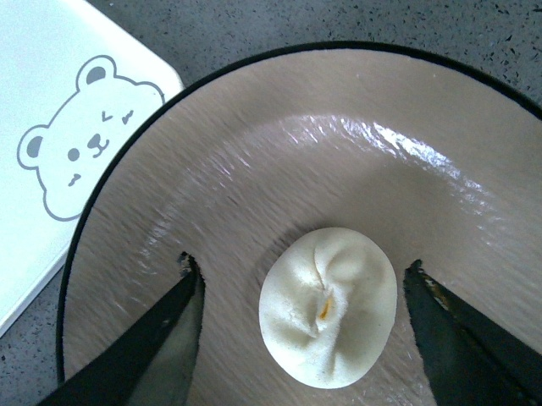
Please report the distance between the lens and the point at (184, 163). I need it in centimeters. Leave out the unit.
16.4
From the point at (104, 223), how far is the point at (85, 344)? I need it in centimeters. Leave out the unit.
5.3
What is the Euclidean distance between the point at (184, 163) and the point at (312, 202)? I need it in centimeters. Leave out the unit.
6.5
how far away is the point at (44, 164) from the point at (461, 158)
I need it in centimeters. Leave out the unit.
26.8
Is the point at (44, 164) more remote from the camera than the point at (312, 202)?
Yes.
Say the depth of the point at (427, 75). I need it in centimeters. Leave out the unit.
13.0
How much distance separates the camera from the point at (85, 344)? I need it in centimeters. Leave out the unit.
14.4
Please report the distance between the lens and the point at (461, 158). I need it in centimeters. Leave out the unit.
13.5
